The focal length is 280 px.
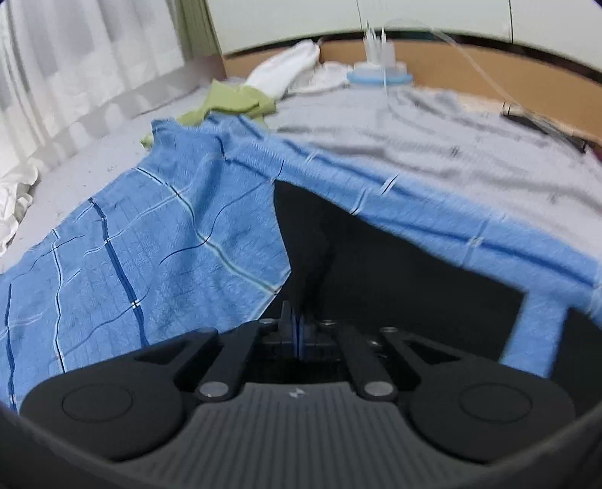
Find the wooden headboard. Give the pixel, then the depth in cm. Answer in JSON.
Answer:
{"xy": [471, 62], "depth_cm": 41.0}

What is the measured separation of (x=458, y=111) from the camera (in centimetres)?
37.3

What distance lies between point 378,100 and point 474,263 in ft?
1.320

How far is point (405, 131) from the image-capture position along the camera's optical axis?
339mm

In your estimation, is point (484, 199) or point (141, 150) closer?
point (484, 199)

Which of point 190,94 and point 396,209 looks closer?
point 396,209

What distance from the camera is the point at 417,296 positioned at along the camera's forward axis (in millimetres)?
148

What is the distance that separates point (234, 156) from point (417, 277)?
0.897 ft

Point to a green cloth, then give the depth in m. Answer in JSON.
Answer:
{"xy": [233, 100], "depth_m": 0.484}

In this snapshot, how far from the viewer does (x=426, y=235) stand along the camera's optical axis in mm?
193

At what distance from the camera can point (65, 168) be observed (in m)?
0.805

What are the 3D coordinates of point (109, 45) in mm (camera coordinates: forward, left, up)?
(797, 852, 883)

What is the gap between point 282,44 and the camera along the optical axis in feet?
2.555

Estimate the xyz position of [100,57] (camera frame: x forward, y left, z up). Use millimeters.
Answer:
(798, 891, 828)

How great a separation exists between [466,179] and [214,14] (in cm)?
124.2

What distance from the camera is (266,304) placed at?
0.189 m

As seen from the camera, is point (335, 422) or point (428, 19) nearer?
point (335, 422)

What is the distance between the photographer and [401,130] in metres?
0.342

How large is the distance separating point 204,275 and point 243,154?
18.5cm
